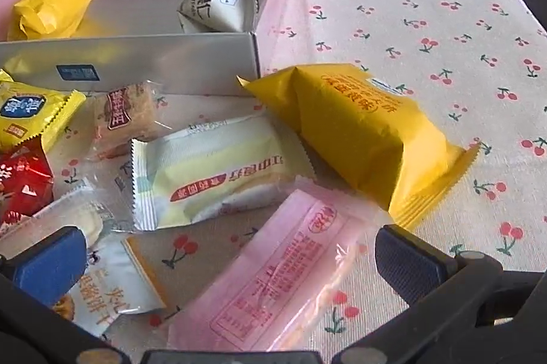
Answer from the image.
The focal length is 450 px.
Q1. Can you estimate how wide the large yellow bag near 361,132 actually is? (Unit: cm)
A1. 4.3 centimetres.

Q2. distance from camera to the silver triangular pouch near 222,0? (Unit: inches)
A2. 10.4 inches.

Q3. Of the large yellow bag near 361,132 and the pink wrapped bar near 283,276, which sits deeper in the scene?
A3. The large yellow bag.

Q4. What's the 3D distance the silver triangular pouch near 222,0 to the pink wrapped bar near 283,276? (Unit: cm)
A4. 17.3 centimetres.

